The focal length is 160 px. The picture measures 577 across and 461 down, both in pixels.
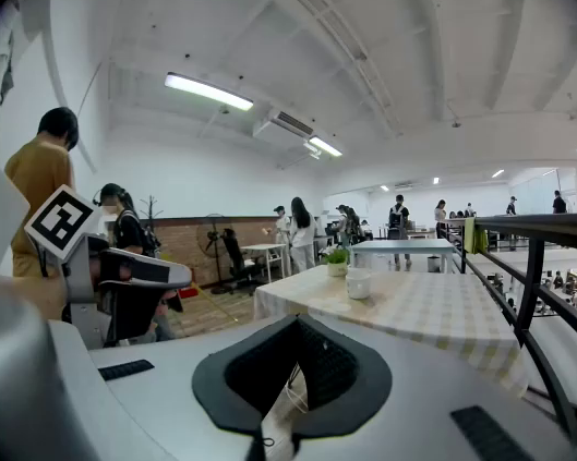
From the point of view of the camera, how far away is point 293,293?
70.1 centimetres

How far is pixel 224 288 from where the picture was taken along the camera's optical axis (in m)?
2.734

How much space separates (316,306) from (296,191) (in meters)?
3.811

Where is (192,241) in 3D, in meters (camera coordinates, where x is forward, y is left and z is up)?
(2.619, 1.651, -0.181)

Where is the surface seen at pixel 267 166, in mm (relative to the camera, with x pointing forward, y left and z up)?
(3636, 477, 1474)

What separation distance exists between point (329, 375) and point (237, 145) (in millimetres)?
3767

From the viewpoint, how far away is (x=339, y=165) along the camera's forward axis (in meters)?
4.113

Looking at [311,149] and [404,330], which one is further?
[311,149]

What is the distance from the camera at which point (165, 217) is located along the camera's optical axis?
7.652ft

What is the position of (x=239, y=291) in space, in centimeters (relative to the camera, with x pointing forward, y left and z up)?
(264.6, 83.7, -103.4)

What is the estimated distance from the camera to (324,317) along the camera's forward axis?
487 mm

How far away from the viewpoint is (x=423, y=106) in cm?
208.3

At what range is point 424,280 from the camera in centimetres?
58.2

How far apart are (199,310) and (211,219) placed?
1509mm

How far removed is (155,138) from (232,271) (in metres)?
2.658

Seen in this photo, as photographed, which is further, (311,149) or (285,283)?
(311,149)

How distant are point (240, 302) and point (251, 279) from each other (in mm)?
774

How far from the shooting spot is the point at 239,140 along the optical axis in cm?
303.9

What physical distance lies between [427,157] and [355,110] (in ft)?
5.847

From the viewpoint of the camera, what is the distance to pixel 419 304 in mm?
424

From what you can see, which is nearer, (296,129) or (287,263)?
(296,129)

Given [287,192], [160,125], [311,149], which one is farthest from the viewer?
[287,192]

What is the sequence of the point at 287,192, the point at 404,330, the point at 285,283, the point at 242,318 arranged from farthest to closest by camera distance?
the point at 287,192
the point at 242,318
the point at 285,283
the point at 404,330
